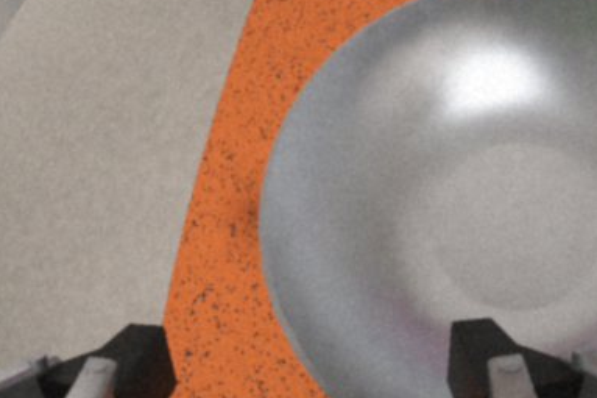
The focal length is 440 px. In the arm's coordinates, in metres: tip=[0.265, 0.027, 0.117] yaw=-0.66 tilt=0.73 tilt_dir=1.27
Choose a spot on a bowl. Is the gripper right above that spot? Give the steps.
Bowl: at (513, 202)
Spot straight below the gripper: (382, 370)
Offset right in the picture ≈ 0.060 m
Offset up in the picture ≈ 0.068 m
Picture right, in the arm's axes = (cos(yaw), sin(yaw)) = (cos(-0.66), sin(-0.66)) = (0.790, -0.613)
Picture up, in the arm's axes = (-sin(yaw), cos(yaw)) = (0.613, 0.790)
Move = offset right × picture right + offset up × picture up = 0.060 × (0.790, -0.613) + 0.068 × (0.613, 0.790) = (0.089, 0.017) m
Goal = tip + move = (0.265, 0.027) + (0.089, 0.017) = (0.354, 0.044) m
Distance to move = √(0.089² + 0.017²) = 0.091 m
Lined up (within 0.02 m)? 0.091 ≥ 0.02, so no
